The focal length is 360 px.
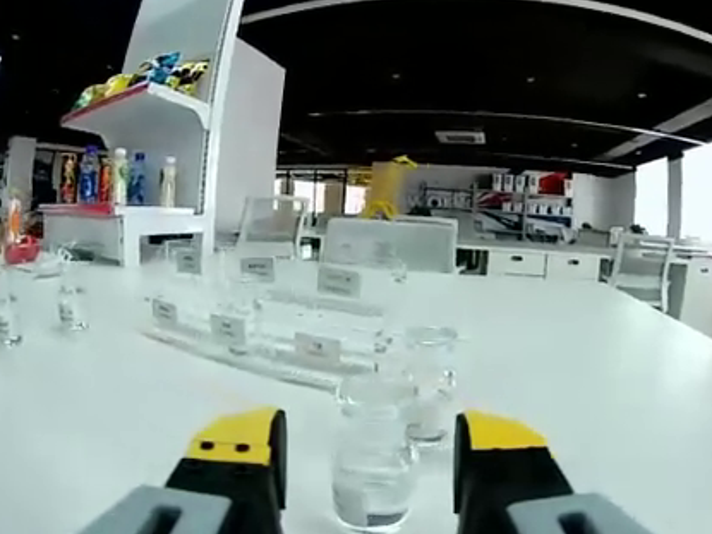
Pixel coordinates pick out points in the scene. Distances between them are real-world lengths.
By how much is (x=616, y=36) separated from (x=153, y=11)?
11.906 ft

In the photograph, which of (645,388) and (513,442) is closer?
(513,442)

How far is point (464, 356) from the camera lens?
0.44m

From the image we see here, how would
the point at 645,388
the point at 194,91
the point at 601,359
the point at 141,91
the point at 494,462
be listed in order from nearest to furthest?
the point at 494,462 → the point at 645,388 → the point at 601,359 → the point at 141,91 → the point at 194,91

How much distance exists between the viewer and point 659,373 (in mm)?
320

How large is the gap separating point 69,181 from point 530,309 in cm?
161.9

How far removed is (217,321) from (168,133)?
3.558 feet

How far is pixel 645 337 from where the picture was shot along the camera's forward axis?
45.0cm

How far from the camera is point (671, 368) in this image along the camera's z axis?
12.86 inches

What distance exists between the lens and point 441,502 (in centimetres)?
18.7

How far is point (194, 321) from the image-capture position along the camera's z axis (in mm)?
406

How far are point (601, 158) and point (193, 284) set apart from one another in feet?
20.93

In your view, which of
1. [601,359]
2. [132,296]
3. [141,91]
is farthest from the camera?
[141,91]

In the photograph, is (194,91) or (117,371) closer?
(117,371)

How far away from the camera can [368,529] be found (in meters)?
0.16

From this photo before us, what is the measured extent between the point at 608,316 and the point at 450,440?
539 millimetres

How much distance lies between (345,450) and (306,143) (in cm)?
571.8

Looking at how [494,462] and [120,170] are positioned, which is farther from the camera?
[120,170]

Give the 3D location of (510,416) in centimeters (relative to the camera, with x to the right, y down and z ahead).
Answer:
(13.7, 13.8, 28.7)

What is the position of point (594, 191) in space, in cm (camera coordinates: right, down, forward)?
(397.4, -119.8, 500.2)

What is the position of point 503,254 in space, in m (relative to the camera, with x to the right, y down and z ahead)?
(0.973, -0.070, 2.255)

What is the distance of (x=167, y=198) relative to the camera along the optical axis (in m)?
1.10

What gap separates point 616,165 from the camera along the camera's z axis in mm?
4692
